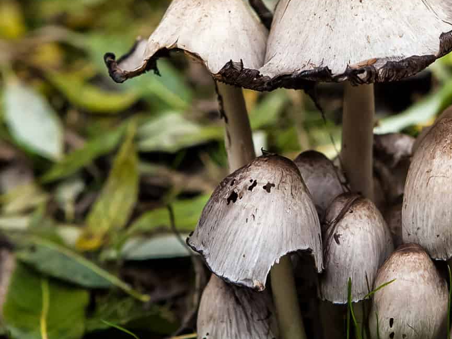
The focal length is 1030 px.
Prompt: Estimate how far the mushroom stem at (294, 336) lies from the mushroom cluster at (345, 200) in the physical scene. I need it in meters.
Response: Straight line: 0.046 m.

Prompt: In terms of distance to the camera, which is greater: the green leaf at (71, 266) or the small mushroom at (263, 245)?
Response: The farther one is the green leaf.

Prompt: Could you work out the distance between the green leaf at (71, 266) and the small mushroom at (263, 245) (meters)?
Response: Close to 0.140 m.

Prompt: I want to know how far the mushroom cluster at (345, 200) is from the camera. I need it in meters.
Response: It's 0.312 m away.

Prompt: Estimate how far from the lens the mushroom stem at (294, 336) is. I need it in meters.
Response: Estimated at 0.320 m.

